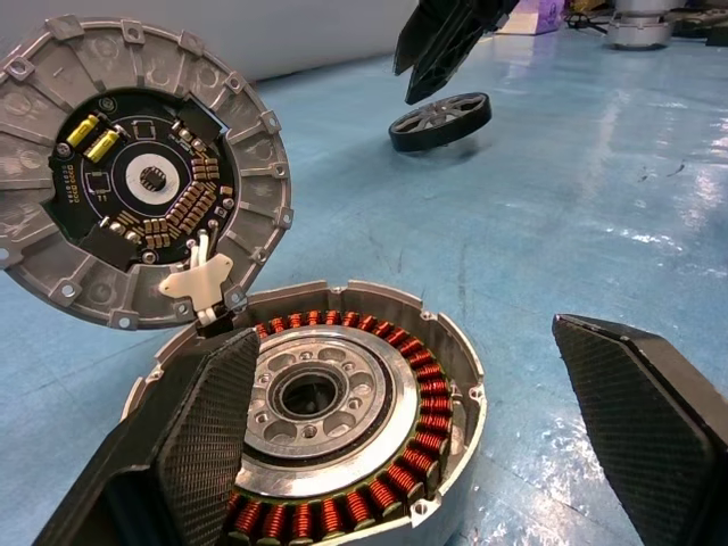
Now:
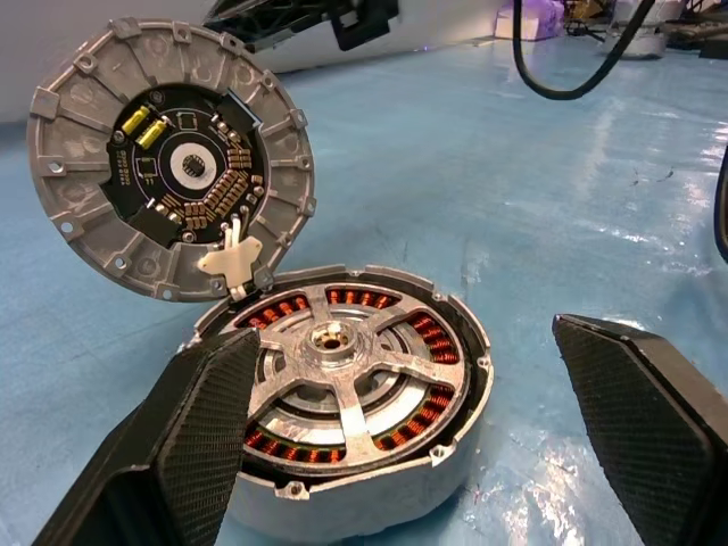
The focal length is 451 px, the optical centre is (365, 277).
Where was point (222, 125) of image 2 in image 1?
[184, 133]
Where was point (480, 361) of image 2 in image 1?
[472, 392]
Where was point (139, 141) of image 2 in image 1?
[88, 154]
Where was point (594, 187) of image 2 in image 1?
[600, 184]
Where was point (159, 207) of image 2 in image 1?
[115, 226]
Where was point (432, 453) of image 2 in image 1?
[414, 510]
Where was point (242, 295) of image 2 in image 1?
[212, 318]
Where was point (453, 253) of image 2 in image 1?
[449, 260]
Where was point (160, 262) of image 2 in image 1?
[116, 287]
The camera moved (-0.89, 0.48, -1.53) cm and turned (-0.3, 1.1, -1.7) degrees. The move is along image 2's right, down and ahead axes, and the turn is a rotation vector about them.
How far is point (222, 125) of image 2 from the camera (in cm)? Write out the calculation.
Same point in image 1: (184, 133)
Lens distortion: small
With the camera's turn undone = (184, 133) rotated by (0.3, -1.1, 1.7) degrees = (178, 124)
Parallax in x = 178 − 222 = -44 px
Pixels from centre = 178 − 365 = -187 px
Depth = (focal length × move right − pixels from centre × move ahead) / parallax = (451 × (-0.89) − (-187) × (-1.53)) / (-44) = (-401.39 − 286.11) / (-44) = -687.5 / (-44) = 15.6 cm
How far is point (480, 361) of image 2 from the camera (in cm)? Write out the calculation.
Same point in image 1: (472, 392)
Lens distortion: small
With the camera's turn undone = (472, 392) rotated by (0.3, -1.1, 1.7) degrees = (459, 392)
Parallax in y = 392 − 361 = 31 px
Pixels from centre = 392 − 277 = 115 px
Depth = (focal length × move down − pixels from centre × move ahead) / parallax = (451 × 0.48 − 115 × (-1.53)) / 31 = (216.48 − (-175.95)) / 31 = 392.43 / 31 = 12.7 cm
